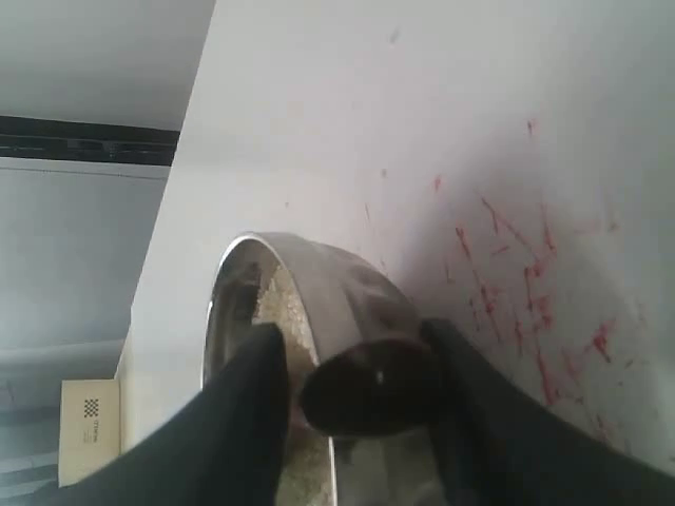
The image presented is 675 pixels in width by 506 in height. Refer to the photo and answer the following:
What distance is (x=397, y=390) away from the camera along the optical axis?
0.342ft

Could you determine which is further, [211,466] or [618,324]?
[618,324]

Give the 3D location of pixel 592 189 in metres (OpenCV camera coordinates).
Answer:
(0.067, -0.011, 0.137)

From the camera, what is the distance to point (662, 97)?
122mm

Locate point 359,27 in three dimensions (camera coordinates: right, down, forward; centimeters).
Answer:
(1.1, -9.6, 24.6)

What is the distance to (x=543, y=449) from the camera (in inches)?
2.66

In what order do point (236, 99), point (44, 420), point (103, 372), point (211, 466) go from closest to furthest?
point (211, 466)
point (236, 99)
point (103, 372)
point (44, 420)

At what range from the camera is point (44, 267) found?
5.102 feet

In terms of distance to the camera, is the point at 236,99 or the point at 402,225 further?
the point at 236,99

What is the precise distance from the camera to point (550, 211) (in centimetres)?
14.8

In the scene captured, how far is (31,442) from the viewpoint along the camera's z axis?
3.294 metres

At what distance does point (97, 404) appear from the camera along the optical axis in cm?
151.8

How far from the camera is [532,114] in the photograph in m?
0.154

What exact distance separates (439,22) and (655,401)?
0.141 m

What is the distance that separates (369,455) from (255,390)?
0.155 feet

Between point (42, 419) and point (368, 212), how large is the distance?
377.4cm

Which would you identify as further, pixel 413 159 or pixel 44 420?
pixel 44 420

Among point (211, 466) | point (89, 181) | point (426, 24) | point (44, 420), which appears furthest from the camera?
point (44, 420)

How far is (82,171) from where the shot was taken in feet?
3.862

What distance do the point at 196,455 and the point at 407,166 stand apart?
15.7 centimetres

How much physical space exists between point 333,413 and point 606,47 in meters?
0.113

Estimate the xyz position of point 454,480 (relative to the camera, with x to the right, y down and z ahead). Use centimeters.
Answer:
(2.1, 4.5, 9.4)

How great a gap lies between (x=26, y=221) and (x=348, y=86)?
131.3 cm
